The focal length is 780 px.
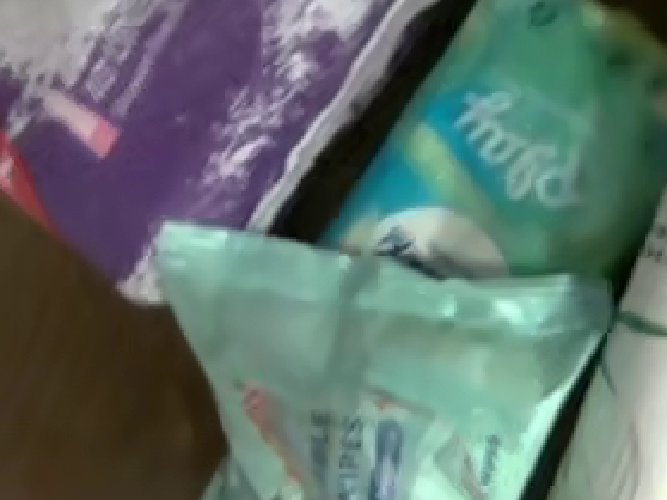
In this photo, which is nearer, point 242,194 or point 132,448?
point 242,194

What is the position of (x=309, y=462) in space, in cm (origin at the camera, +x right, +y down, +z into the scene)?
(-0.4, 3.9, 13.8)

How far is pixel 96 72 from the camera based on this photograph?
0.138 meters

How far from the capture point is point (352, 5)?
5.55 inches

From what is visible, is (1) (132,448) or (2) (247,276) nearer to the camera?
(2) (247,276)

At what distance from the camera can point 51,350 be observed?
8.38 inches

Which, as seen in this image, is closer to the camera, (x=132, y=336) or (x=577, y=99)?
(x=577, y=99)

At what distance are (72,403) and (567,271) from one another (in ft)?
0.456

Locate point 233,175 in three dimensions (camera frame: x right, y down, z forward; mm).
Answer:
(-19, -13, 144)

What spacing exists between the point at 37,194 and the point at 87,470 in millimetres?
94

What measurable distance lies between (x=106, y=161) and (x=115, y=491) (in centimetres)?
10.7

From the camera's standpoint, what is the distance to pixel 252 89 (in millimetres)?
139

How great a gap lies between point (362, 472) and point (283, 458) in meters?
0.015

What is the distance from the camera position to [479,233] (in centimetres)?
14.7

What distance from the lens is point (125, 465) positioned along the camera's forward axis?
208 mm

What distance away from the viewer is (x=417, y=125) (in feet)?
0.506

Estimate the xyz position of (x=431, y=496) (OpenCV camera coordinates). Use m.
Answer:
(0.017, 0.044, 0.137)

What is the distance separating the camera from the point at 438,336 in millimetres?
140

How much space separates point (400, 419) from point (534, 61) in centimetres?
7.1

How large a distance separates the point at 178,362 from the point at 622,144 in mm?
121

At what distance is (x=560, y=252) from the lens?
146 mm
